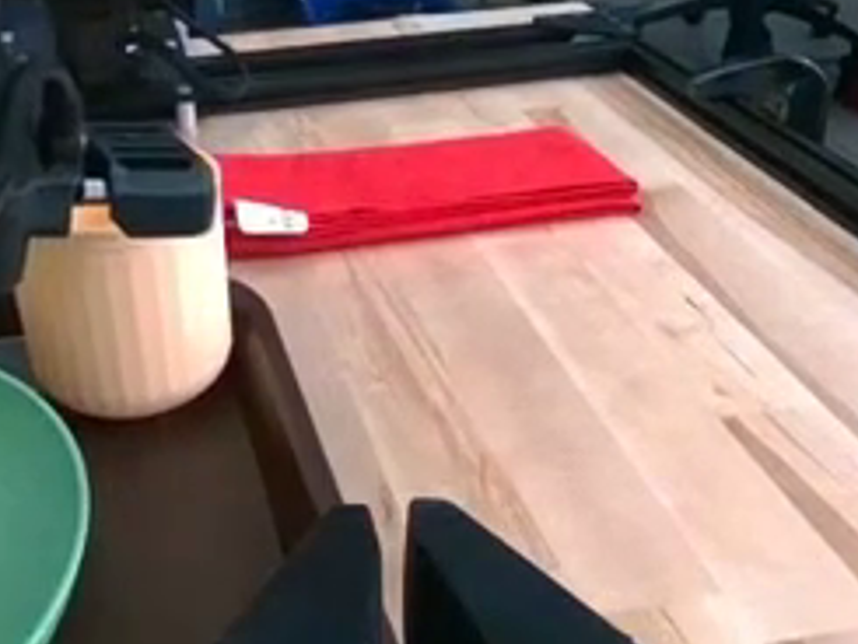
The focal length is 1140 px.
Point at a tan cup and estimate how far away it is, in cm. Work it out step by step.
Position in the image: (124, 299)
Edges: (23, 317), (226, 307)
Apparent size = sqrt((226 - 23)^2 + (317 - 307)^2) = 203 px
Actual size ≈ 7.8 cm
Distance = focal length * actual size / apparent size = 1140 * 7.8 / 203 = 43.8 cm
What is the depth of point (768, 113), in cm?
68.5
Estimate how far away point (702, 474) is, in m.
0.41
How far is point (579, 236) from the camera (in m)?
0.58
